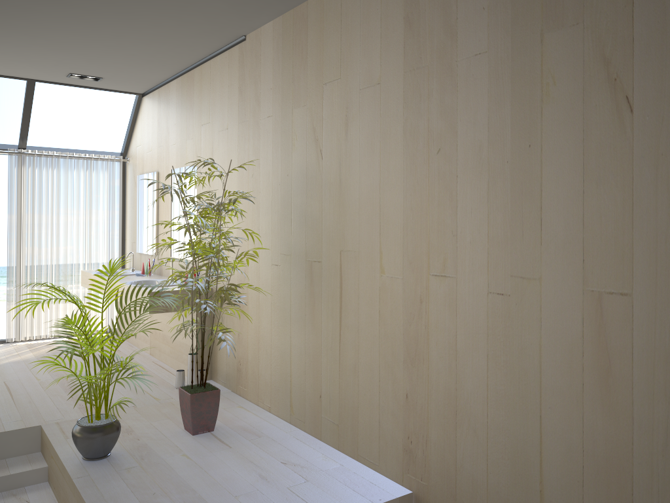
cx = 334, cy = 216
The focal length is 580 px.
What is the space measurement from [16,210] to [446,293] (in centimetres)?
536

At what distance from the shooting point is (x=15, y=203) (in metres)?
6.25

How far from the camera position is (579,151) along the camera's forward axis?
2166mm

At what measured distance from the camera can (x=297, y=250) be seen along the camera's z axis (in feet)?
12.4

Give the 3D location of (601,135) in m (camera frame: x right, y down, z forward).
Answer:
(0.96, -0.29, 2.10)

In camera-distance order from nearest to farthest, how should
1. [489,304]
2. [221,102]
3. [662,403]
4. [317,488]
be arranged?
[662,403]
[489,304]
[317,488]
[221,102]

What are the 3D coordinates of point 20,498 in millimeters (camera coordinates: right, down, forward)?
(-1806, 1618, 3327)

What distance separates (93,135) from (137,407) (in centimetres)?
1352

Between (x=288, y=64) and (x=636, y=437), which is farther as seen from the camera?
(x=288, y=64)

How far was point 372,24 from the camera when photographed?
318 cm

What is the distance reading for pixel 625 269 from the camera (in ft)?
6.63

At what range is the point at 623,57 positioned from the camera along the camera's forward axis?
203cm

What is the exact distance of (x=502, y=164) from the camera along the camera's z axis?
2.45 meters

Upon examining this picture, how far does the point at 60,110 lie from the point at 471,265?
1573cm

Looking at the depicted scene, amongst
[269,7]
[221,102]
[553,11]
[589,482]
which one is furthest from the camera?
[221,102]

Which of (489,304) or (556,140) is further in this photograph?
(489,304)

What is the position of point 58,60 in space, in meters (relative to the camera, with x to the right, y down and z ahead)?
(-2.46, -1.39, 5.15)

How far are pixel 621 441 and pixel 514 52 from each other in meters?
1.54

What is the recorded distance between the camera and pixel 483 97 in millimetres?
2543

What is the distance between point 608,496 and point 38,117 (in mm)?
16540

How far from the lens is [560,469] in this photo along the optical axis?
222 centimetres

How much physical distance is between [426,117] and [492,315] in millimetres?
996

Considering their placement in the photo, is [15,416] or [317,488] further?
[15,416]
